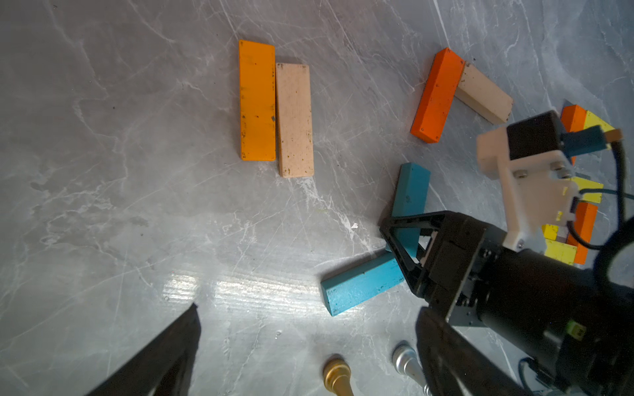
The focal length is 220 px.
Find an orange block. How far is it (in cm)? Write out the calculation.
Position in the image: (447, 66)
Edges: (423, 90), (452, 100)
Size in pixels = √((452 - 423)² + (100 - 90)²) = 31 px
True size ≈ 3.2 cm
Distance from the camera = focal length × true size / size in pixels = 220 × 3.2 / 31 = 22.7 cm
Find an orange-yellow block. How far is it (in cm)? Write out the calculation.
Position in the image: (256, 54)
Edges: (240, 100), (274, 100)
Size in pixels = 274 - 240 = 34 px
True size ≈ 2.8 cm
Distance from the camera = focal length × true size / size in pixels = 220 × 2.8 / 34 = 18.1 cm
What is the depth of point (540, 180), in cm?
15.1
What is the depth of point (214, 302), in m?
0.20
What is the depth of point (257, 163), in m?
0.20
